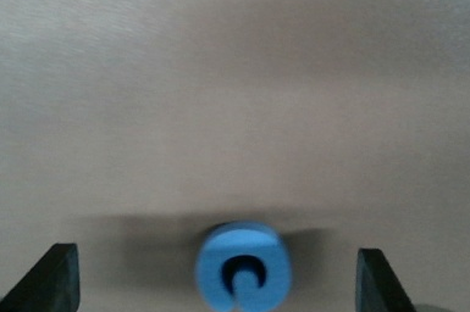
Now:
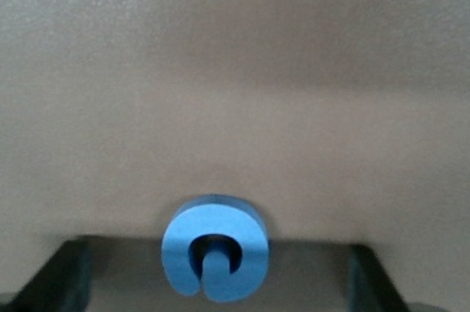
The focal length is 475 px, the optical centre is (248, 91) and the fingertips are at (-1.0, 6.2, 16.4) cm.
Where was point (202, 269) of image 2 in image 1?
[234, 287]
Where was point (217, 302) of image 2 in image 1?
out of view
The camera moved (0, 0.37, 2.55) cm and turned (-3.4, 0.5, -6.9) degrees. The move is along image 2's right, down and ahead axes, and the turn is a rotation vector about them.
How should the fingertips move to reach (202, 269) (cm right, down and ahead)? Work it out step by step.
Same point in image 1: (234, 287)
Lens distortion: small
Corrected for the turn = (234, 287) rotated by (3.4, -0.5, 6.9) degrees = (209, 252)
Disparity in y = 252 - 269 = -17 px
Pixels from centre = 252 - 91 = 161 px
Depth = (focal length · move down - pixels from centre · move ahead) / disparity = (475 · 0.37 - 161 · 2.55) / (-17) = (175.75 - 410.55) / (-17) = -234.8 / (-17) = 13.8 cm
Right of the camera = (x - centre x) · depth / focal length = (202 - 248) · 13.8 / 475 = -1.3 cm
Down from the camera = (y - centre y) · depth / focal length = (269 - 91) · 13.8 / 475 = 5.2 cm
From the fingertips = (right, down, depth) - fingertips = (-1.3, 5.2, 13.8) - (-1.0, 6.2, 16.4) = (-0.3, -1.0, -2.6) cm
Between the fingers? maybe
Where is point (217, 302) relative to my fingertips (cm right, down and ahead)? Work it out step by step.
Same point in image 1: out of view, so can't triangulate
Depth by eye ≈ 14.9 cm
Right of the camera = (x - centre x) · depth / focal length = (217 - 248) · 14.9 / 475 = -1.0 cm
Down from the camera = (y - centre y) · depth / focal length = (302 - 91) · 14.9 / 475 = 6.6 cm
From the fingertips = (right, down, depth) - fingertips = (-1.0, 6.6, 14.9) - (-1.0, 6.2, 16.4) = (0.0, 0.4, -1.5) cm
Between the fingers? yes
